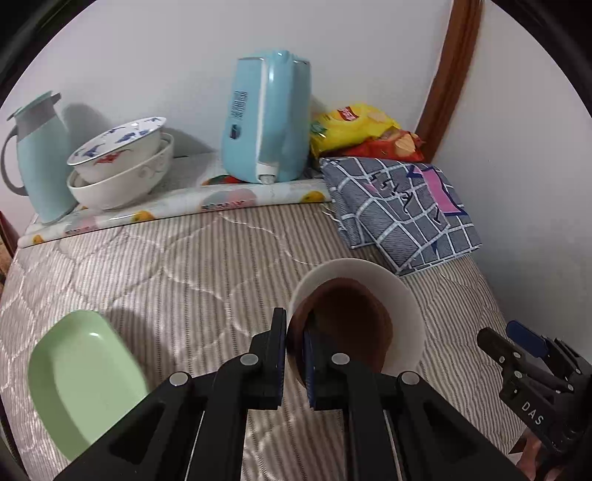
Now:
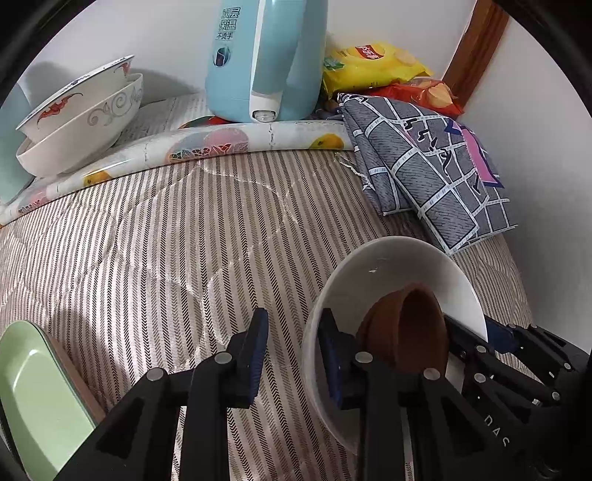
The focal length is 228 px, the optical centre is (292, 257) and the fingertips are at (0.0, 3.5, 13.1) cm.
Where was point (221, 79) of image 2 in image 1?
[235, 149]
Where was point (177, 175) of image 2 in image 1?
[206, 221]
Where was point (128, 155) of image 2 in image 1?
[168, 204]
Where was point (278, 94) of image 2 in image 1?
[276, 162]
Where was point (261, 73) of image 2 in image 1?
[264, 149]
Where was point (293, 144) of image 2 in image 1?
[287, 199]
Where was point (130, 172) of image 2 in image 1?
[169, 216]
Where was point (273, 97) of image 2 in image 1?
[273, 165]
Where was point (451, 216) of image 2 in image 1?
[398, 243]
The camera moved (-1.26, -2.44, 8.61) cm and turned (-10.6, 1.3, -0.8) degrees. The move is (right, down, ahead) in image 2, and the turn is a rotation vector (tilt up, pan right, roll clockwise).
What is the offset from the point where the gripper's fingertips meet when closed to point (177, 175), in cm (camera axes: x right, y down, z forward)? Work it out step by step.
Same point in image 1: (206, 221)
Lens distortion: too large to triangulate
Depth: about 18.5 cm
Right of the camera: about -10.8 cm
Down from the camera: about -7.7 cm
Offset = (right, down, depth) - fingertips = (-10.8, -7.7, 18.5) - (0.0, 3.5, 13.1) = (-10.8, -11.2, 5.4) cm
Between the fingers? no
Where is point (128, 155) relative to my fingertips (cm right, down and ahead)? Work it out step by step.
Same point in image 1: (168, 204)
Lens distortion: too large to triangulate
Depth: about 16.0 cm
Right of the camera: about -15.7 cm
Down from the camera: about -9.8 cm
Offset = (right, down, depth) - fingertips = (-15.7, -9.8, 16.0) - (0.0, 3.5, 13.1) = (-15.7, -13.3, 2.9) cm
Between the fingers? no
